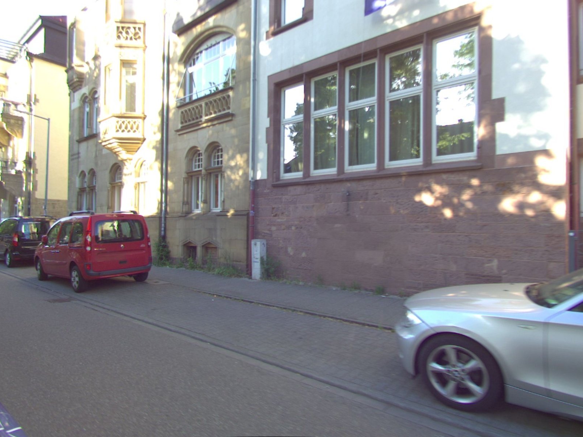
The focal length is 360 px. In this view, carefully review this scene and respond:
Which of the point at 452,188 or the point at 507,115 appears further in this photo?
the point at 452,188

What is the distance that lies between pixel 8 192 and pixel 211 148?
723 inches

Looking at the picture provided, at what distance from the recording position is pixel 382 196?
7.61 meters

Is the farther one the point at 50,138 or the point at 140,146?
the point at 50,138

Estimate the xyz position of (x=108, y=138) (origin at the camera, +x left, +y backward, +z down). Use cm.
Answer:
(673, -1305, -286)

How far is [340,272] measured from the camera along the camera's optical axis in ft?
27.6

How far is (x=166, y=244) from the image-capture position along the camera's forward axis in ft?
40.3

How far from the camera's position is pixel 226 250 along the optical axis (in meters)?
10.4

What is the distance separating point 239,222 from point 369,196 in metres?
3.88

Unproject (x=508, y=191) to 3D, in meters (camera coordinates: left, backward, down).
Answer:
(-3.61, -6.26, -0.44)

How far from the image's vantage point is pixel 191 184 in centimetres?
1205

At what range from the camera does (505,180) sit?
6.31 metres

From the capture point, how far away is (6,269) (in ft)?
40.5

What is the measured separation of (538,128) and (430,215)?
213 cm

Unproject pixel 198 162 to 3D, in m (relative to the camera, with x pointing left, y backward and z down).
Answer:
(3.17, -12.22, -1.84)

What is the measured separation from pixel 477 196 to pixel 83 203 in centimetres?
1696

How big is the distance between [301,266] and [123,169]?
9.25m

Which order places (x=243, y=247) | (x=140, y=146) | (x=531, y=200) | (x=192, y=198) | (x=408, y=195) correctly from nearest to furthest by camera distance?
(x=531, y=200) < (x=408, y=195) < (x=243, y=247) < (x=192, y=198) < (x=140, y=146)

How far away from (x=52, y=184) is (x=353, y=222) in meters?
22.6

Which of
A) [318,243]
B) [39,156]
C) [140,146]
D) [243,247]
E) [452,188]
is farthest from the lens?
[39,156]

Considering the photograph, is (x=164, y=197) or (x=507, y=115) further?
(x=164, y=197)

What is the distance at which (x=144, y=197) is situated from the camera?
14051mm

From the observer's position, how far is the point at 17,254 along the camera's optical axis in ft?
40.2
